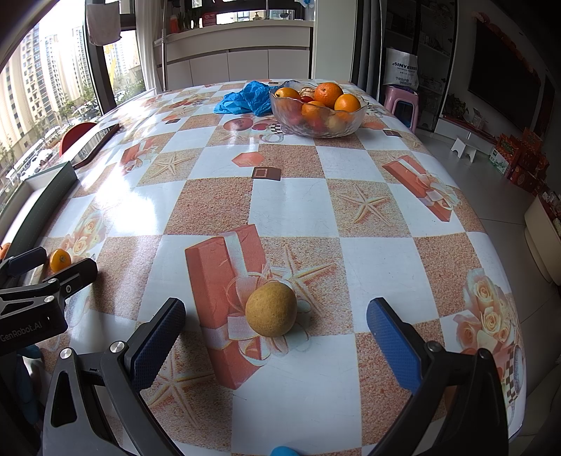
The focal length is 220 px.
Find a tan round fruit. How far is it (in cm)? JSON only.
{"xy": [271, 306], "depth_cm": 9.3}
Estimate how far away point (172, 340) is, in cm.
8.8
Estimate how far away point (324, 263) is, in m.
0.132
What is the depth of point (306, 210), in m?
0.161
